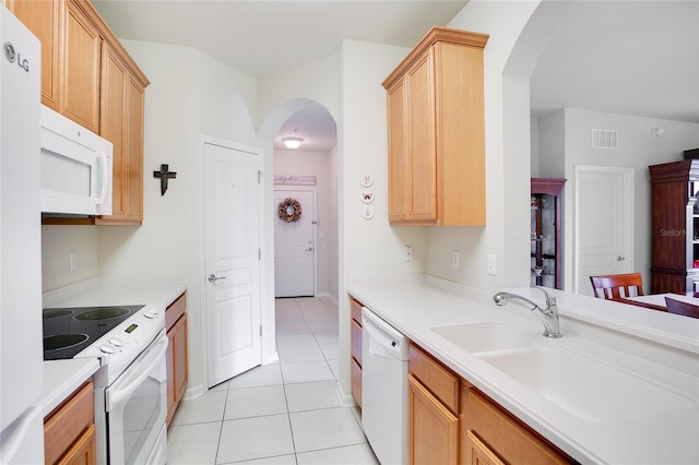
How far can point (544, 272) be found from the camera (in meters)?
4.07

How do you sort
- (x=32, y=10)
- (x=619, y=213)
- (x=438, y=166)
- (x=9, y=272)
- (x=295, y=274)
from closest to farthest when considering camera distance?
(x=9, y=272), (x=32, y=10), (x=438, y=166), (x=619, y=213), (x=295, y=274)

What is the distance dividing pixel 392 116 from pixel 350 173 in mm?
505

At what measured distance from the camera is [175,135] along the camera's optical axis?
2580 mm

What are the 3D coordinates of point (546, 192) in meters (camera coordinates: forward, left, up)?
(3.93, -2.28, 0.46)

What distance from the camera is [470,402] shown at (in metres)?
1.10

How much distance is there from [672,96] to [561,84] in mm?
1363

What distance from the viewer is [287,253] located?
20.9 ft

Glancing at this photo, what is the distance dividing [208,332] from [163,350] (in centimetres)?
106

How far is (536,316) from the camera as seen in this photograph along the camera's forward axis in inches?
58.1

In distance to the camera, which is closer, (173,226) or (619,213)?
(173,226)

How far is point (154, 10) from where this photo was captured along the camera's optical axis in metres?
2.18

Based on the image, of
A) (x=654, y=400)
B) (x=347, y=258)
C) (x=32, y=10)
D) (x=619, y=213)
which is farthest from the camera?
(x=619, y=213)

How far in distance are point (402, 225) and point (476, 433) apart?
62.1 inches

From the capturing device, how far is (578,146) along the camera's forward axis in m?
4.10

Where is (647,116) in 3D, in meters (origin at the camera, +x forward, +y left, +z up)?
(4.29, -3.77, 1.47)

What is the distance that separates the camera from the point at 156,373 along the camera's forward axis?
1.65 metres

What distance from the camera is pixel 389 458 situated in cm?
165

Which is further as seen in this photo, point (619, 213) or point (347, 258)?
point (619, 213)

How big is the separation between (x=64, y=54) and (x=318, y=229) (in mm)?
5080

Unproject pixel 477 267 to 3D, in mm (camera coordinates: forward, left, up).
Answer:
(2010, -761, -211)

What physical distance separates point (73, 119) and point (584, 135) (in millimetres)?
4915

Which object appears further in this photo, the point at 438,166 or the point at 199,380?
the point at 199,380
